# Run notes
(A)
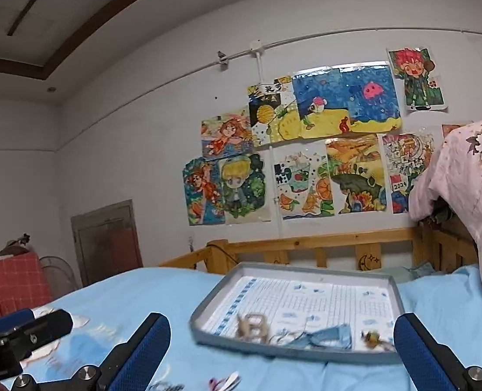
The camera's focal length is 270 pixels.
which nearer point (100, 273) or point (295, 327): Point (295, 327)
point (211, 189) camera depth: 146 centimeters
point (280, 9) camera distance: 129 centimeters
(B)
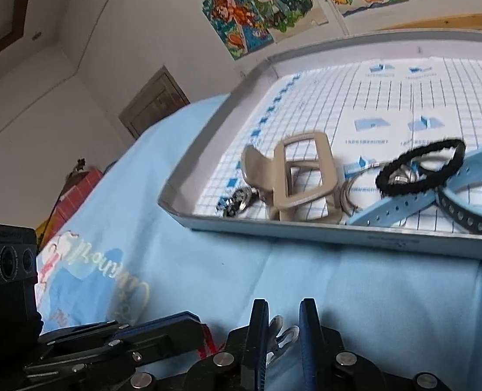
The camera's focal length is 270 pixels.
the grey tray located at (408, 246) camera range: 10 centimeters
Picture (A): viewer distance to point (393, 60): 105 centimeters
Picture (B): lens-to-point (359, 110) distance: 20 centimeters
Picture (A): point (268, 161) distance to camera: 132 centimeters
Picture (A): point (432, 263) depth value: 91 centimeters
